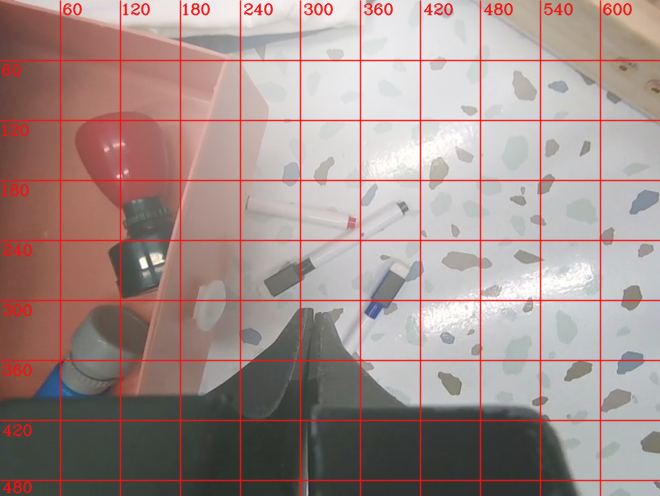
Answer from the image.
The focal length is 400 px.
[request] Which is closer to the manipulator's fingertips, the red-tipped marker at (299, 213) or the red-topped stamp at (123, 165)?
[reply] the red-topped stamp
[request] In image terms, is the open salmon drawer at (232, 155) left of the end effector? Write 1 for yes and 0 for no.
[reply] 1
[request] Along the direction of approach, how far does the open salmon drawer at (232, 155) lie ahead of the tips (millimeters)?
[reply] 53 millimetres
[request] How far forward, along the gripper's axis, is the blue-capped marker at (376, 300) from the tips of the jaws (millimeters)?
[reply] 66 millimetres
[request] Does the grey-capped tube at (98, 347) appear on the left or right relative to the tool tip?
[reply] left
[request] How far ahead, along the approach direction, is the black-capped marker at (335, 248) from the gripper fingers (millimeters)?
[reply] 96 millimetres
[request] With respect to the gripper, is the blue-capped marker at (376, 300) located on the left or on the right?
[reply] right
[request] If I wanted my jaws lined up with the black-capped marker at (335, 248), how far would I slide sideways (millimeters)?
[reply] 8 millimetres right
